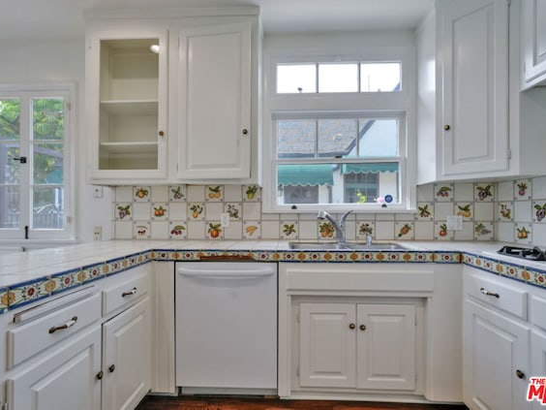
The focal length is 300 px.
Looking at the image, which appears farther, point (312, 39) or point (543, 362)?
point (312, 39)

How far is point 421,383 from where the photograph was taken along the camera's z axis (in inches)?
64.9

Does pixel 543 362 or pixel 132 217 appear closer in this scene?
pixel 543 362

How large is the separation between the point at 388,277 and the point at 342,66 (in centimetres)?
157

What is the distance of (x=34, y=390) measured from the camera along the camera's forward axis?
0.88 meters

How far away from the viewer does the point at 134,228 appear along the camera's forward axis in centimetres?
219

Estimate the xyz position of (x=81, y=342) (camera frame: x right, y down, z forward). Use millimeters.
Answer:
(-724, 520, 1102)

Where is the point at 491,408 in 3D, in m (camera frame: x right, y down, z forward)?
(1.01, 0.94, 1.41)

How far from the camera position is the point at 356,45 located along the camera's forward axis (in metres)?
2.22

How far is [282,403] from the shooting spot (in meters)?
1.65

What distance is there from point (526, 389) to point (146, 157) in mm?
2412

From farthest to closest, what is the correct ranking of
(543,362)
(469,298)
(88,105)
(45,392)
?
(88,105)
(469,298)
(543,362)
(45,392)

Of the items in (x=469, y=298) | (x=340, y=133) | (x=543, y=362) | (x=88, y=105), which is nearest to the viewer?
(x=543, y=362)

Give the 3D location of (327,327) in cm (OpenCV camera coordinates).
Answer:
(30, 68, 166)

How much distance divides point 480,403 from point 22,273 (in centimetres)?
205

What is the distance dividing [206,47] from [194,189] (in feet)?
3.12

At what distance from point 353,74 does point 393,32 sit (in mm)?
389

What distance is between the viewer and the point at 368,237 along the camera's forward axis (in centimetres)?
209

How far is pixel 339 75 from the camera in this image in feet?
7.41

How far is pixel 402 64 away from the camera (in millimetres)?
2228

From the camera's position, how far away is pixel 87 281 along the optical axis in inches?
44.7

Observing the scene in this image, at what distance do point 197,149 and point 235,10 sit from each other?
913mm

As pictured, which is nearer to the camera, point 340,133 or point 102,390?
point 102,390
